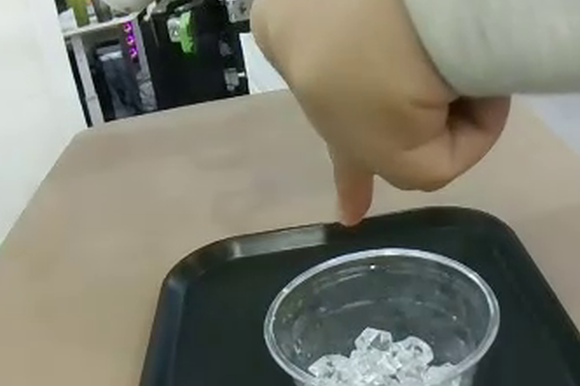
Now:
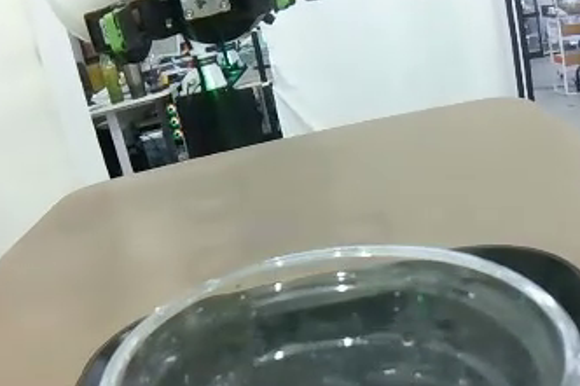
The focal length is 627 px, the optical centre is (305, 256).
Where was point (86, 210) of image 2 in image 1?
[102, 149]
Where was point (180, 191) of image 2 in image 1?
[189, 137]
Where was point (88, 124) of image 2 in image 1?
[64, 53]
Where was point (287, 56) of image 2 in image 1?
out of view
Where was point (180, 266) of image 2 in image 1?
[207, 207]
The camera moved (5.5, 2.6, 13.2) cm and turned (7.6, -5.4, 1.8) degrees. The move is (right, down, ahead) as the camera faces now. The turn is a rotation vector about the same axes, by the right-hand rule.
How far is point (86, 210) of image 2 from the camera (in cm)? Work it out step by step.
Match in image 1: (102, 149)
Lens distortion: too large to triangulate
Estimated depth ≈ 65.6 cm
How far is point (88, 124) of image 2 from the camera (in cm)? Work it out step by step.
Match in image 1: (64, 53)
Lens distortion: too large to triangulate
Estimated depth ≈ 167.5 cm
